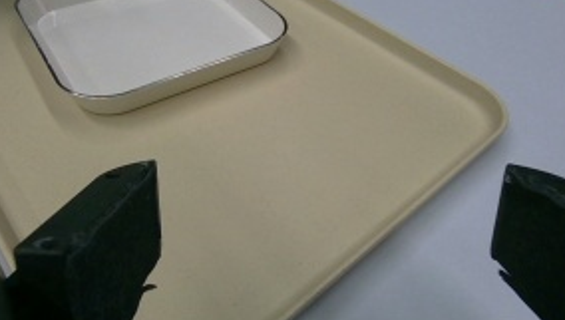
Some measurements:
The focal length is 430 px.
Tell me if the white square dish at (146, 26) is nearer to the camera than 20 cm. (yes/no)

no

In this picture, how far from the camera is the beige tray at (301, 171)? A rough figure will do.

23 cm

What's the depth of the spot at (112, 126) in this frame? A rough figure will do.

25 cm

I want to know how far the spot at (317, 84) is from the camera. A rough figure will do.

28 cm

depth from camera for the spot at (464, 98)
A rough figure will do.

28 cm

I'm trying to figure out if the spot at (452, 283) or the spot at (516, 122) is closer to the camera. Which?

the spot at (452, 283)

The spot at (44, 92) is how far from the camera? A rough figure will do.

27 cm

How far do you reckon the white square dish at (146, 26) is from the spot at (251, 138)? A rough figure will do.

14 cm

